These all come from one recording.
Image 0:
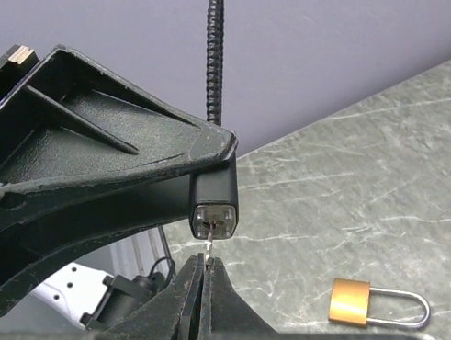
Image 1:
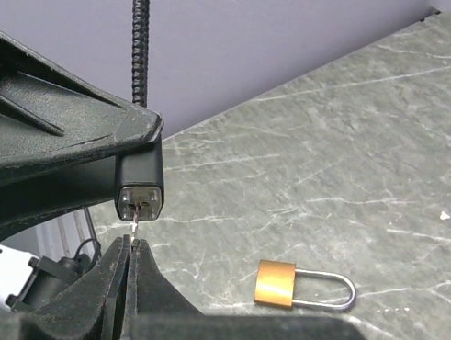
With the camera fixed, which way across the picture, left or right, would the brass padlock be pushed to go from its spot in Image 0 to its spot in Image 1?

left

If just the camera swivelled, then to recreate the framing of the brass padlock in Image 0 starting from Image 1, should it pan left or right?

left

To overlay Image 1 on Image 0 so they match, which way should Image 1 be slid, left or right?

right

